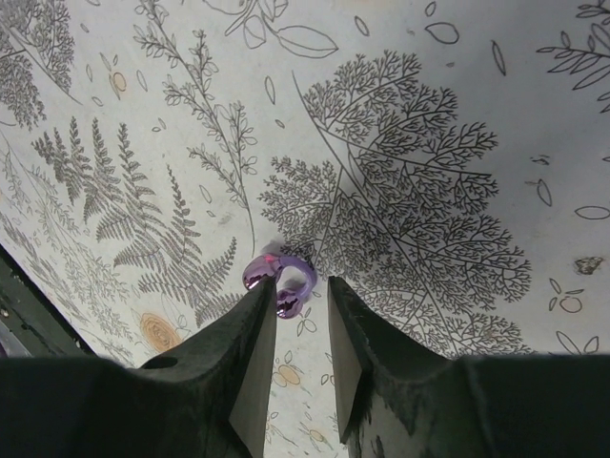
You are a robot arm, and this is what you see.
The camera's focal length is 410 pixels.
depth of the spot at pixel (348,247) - 151 millimeters
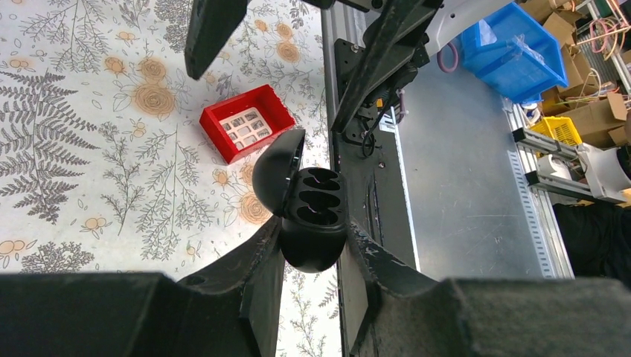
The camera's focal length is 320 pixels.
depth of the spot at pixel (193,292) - 42 millimeters
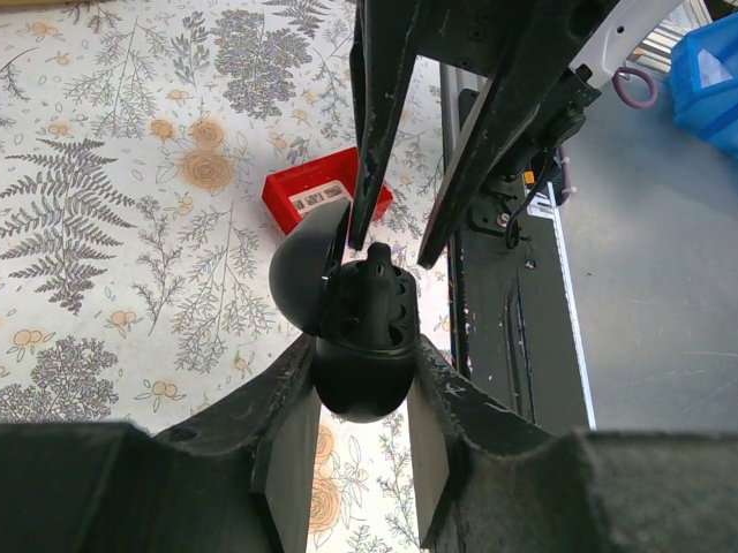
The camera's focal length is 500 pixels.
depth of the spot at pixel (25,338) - 334 millimeters
